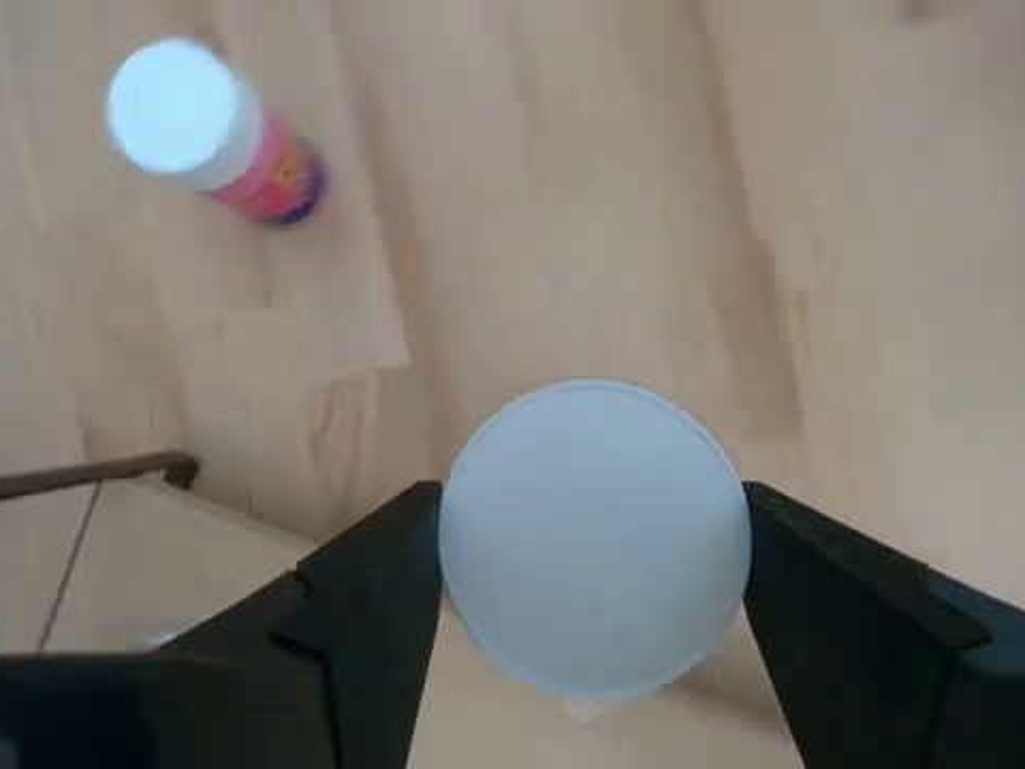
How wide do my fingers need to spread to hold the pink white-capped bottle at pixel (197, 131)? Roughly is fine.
4 cm.
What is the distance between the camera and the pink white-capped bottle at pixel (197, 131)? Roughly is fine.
20 cm.
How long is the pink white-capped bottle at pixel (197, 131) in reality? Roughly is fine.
8 cm.
